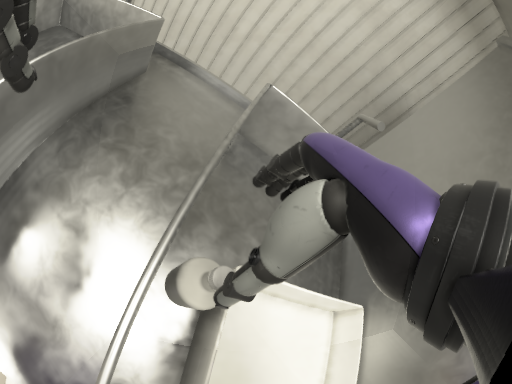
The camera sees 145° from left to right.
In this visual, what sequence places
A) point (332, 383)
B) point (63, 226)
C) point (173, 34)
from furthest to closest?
point (173, 34) → point (332, 383) → point (63, 226)

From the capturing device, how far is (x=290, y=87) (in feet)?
6.095

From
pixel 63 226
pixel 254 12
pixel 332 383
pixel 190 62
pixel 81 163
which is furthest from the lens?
pixel 254 12

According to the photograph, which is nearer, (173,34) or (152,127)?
(152,127)

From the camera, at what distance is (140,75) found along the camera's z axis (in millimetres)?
611

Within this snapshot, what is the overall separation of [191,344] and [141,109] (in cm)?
67.8

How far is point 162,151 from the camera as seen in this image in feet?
1.757

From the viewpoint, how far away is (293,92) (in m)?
1.893

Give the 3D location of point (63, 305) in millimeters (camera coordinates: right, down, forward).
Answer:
(-384, 226, 226)

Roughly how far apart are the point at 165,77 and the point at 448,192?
902 millimetres

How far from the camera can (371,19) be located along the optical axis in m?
1.114

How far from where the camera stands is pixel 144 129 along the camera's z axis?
0.530 metres

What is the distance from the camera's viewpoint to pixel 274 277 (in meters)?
0.157

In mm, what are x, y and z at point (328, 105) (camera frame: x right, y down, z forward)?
(753, -898, 1885)

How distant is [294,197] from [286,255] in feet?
0.139

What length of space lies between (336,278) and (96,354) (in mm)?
794

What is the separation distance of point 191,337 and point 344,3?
2.273 m

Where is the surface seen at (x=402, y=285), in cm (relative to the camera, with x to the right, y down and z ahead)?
(7.1, 4.6, 7.3)

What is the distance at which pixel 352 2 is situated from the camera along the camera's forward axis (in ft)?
3.449

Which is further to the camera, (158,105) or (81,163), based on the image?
(158,105)

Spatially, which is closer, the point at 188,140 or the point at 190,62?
the point at 188,140

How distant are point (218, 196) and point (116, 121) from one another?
39.3cm

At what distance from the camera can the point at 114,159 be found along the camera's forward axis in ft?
1.433
